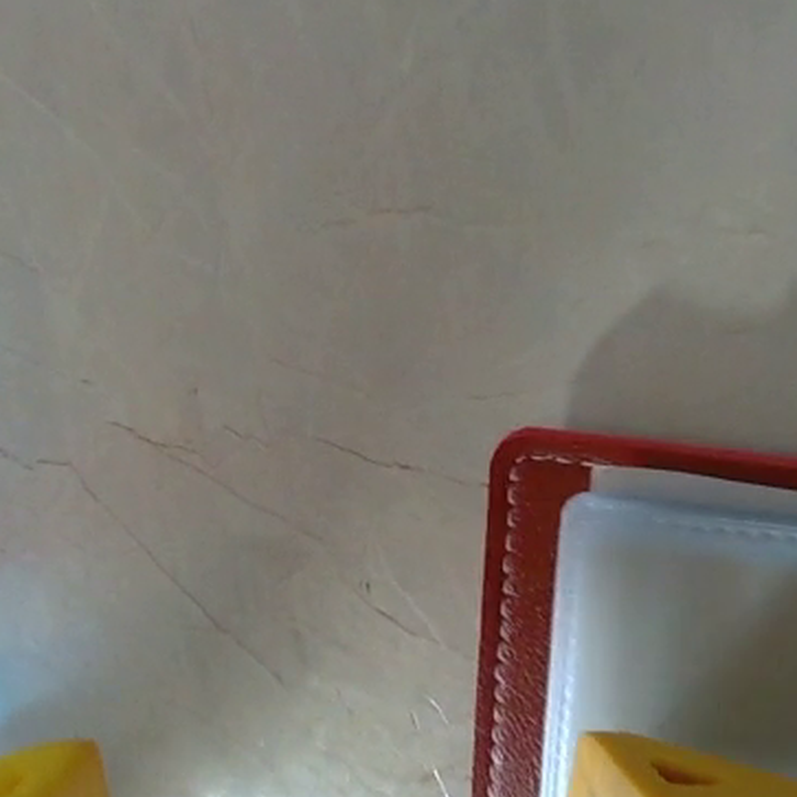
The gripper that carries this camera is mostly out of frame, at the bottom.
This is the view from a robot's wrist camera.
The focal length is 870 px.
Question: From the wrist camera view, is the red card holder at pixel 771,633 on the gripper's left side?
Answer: Nope

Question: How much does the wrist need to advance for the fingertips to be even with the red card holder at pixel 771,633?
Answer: The forward distance from the fingertips along the gripper's pointing direction to the red card holder at pixel 771,633 is 0.9 cm.

